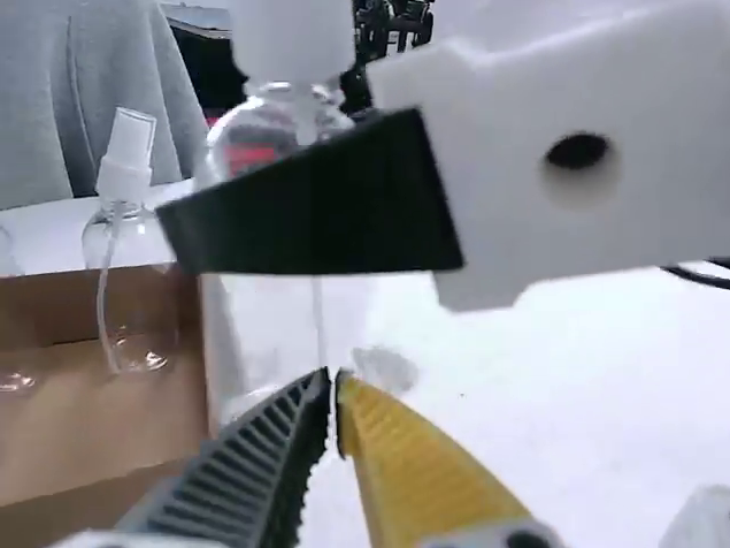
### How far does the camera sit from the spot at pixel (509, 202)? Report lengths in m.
Depth: 0.068 m.

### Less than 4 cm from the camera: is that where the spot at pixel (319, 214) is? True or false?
false

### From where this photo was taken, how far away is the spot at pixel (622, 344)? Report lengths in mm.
About 386 mm from the camera.

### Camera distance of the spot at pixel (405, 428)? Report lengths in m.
Depth: 0.110 m.

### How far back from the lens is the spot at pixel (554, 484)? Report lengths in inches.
About 10.7 in from the camera.

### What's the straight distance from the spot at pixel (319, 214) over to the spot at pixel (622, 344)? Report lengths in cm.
roughly 36.9 cm

